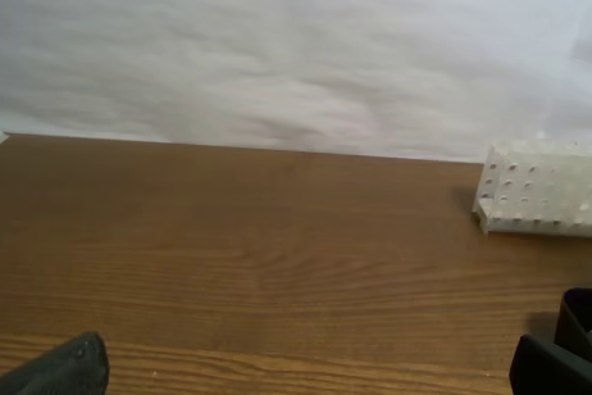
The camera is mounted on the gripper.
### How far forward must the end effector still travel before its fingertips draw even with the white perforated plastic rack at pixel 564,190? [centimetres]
34.7

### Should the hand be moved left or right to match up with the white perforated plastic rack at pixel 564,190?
right

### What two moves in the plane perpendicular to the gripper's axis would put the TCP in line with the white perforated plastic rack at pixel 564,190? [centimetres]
right 25.3, then down 10.7

